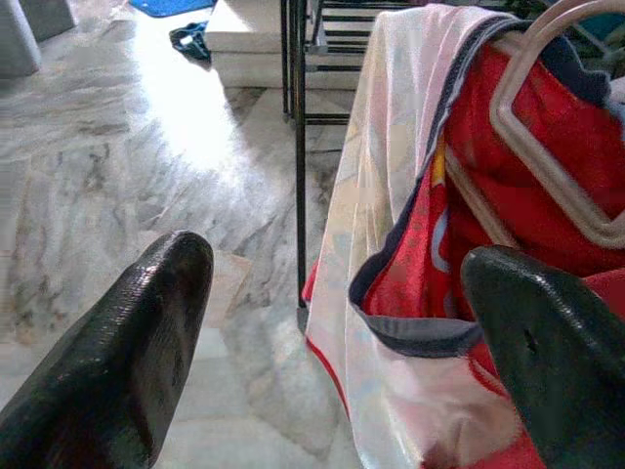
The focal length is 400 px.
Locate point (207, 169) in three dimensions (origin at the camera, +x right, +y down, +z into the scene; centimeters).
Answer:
(-30.6, -18.6, 110.8)

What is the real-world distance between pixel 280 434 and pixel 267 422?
0.104 ft

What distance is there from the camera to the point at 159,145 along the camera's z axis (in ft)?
3.843

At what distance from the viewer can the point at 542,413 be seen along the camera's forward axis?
0.237 feet

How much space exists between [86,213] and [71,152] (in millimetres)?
265

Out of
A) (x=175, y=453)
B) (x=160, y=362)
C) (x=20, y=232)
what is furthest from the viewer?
(x=20, y=232)

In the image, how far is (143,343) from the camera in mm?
62

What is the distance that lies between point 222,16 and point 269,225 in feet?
2.708

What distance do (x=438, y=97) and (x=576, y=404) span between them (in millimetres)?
213

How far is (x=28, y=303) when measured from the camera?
836 mm

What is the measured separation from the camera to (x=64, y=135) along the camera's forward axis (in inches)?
46.65

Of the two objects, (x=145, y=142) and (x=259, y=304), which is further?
(x=145, y=142)

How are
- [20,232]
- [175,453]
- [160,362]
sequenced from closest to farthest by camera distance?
[160,362], [175,453], [20,232]

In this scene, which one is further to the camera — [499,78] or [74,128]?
[74,128]

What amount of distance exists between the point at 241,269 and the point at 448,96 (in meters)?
0.724

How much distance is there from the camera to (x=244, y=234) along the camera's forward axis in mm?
958

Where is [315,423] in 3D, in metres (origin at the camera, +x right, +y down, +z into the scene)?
(-0.001, 0.334, 0.700)

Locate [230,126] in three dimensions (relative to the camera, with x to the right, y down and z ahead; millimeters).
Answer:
(-269, -344, 1238)

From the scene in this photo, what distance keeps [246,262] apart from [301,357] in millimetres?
256

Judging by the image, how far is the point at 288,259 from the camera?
91.6 centimetres

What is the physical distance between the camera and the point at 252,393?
73.0cm

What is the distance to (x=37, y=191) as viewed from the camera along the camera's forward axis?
1033 millimetres

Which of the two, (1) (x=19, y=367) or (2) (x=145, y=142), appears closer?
(1) (x=19, y=367)
